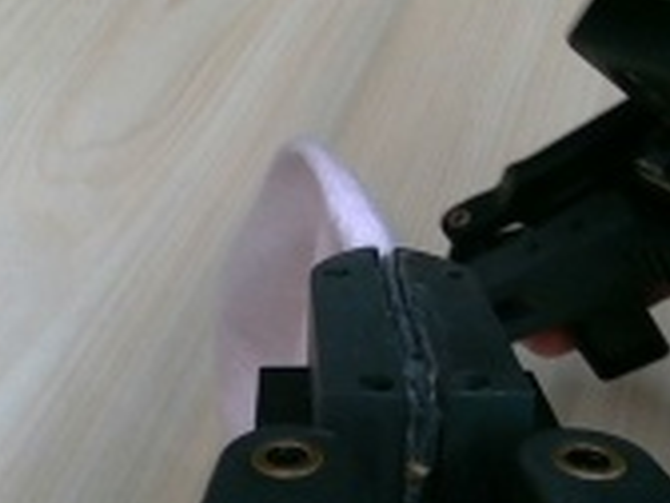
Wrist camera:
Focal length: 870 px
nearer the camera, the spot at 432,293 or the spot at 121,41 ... spot at 432,293
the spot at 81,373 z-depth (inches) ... 9.0
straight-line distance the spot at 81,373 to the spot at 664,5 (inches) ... 6.5
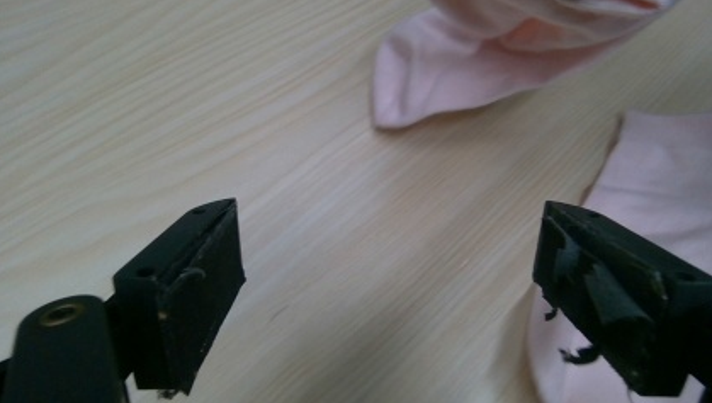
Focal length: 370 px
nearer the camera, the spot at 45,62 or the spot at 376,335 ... spot at 376,335
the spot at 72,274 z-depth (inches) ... 5.5
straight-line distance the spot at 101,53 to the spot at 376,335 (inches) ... 7.9
